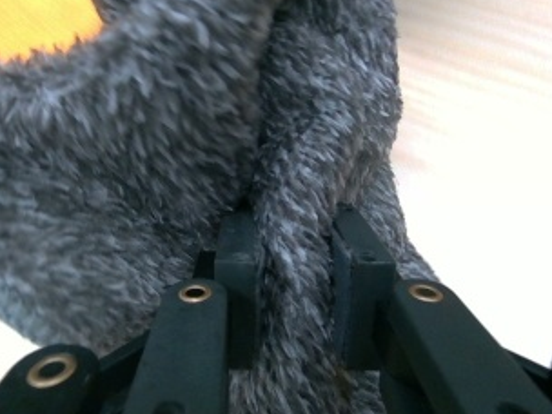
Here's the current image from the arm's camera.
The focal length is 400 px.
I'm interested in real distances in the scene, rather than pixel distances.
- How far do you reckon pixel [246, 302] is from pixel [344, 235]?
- About 2.5 centimetres
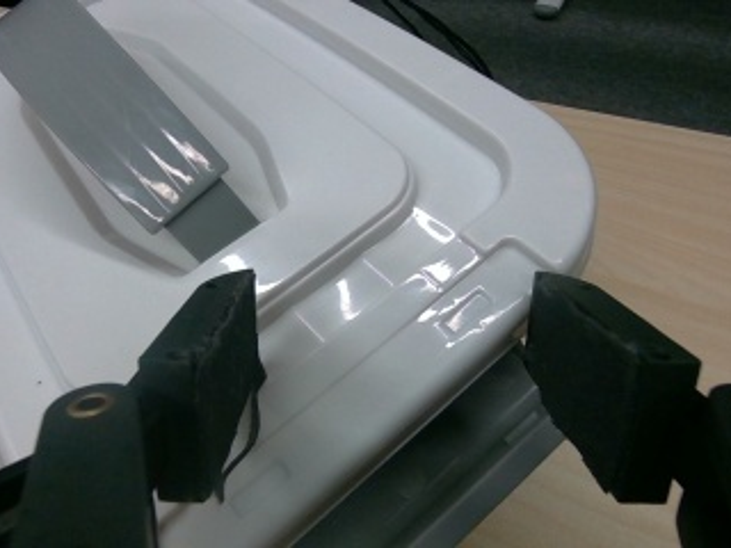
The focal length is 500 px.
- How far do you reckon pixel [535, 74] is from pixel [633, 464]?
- About 138.8 centimetres
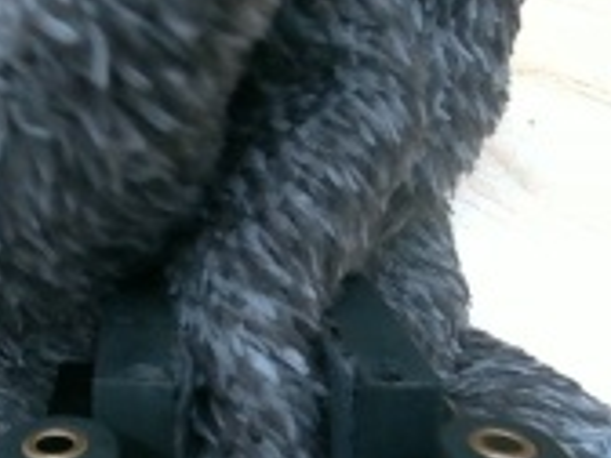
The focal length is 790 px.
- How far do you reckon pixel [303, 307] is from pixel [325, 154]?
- About 1.7 centimetres
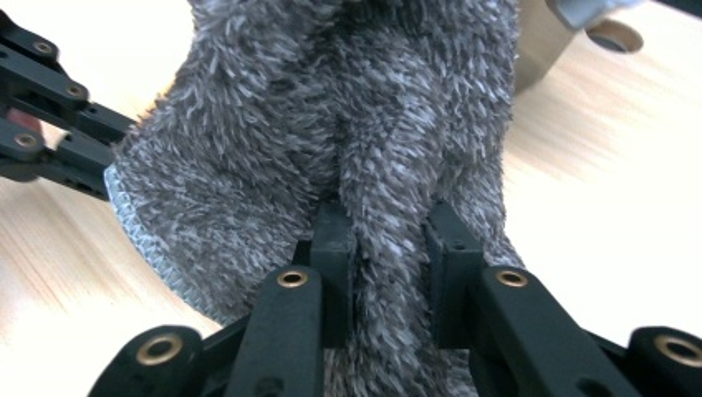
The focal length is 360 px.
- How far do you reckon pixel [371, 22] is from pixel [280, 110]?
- About 3.2 centimetres
